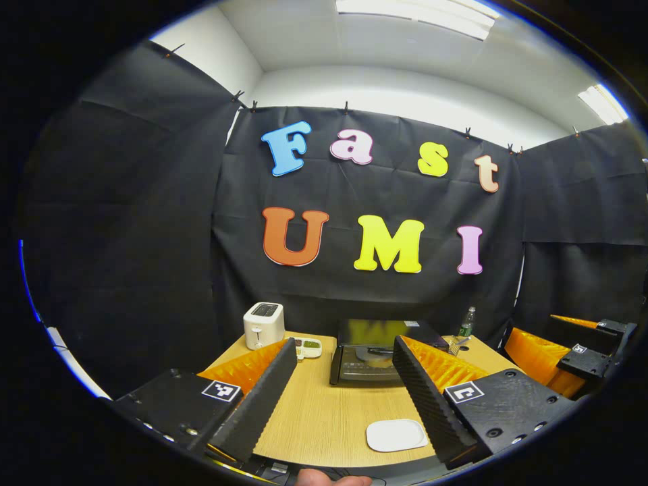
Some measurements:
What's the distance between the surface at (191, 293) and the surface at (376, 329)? about 0.806 m
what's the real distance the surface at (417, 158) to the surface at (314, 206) about 0.651 m
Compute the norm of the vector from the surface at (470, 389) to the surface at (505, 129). about 1.961 m
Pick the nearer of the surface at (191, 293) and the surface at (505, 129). the surface at (191, 293)
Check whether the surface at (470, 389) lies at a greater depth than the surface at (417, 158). no
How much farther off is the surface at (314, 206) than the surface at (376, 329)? about 0.439 m
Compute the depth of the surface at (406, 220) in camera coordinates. about 1.055 m
